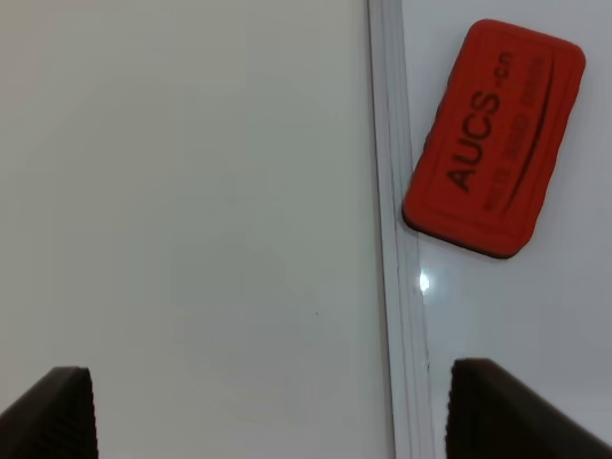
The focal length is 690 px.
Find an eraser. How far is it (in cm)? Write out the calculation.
Pixel: (476, 195)
Opposite edges: (458, 244), (532, 31)
Size in the image = √((532 − 458)² + (244 − 31)²) = 225 px
Real size ≈ 11.2 cm
Depth = focal length × real size ÷ size in the image = 690 × 11.2 ÷ 225 = 34.3 cm
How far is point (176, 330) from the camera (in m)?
0.342
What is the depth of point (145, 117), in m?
0.376
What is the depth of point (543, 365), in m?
0.319
